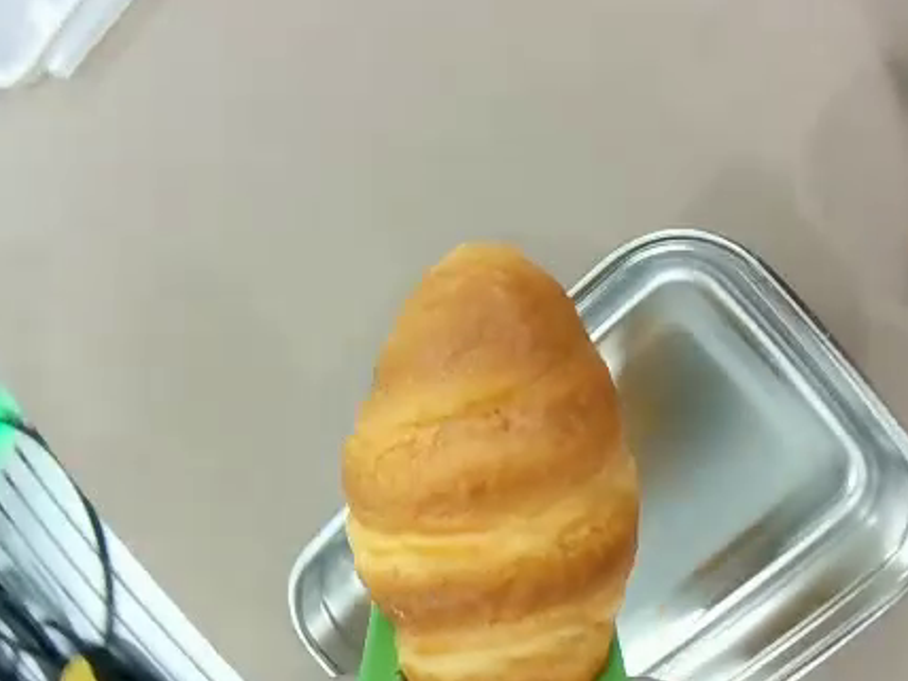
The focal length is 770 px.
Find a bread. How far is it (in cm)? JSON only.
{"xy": [486, 459], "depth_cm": 10.5}
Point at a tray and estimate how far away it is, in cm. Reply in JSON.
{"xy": [790, 497], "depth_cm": 24.6}
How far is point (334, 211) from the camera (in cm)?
26.6
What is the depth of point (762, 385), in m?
0.240
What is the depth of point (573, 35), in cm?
23.3
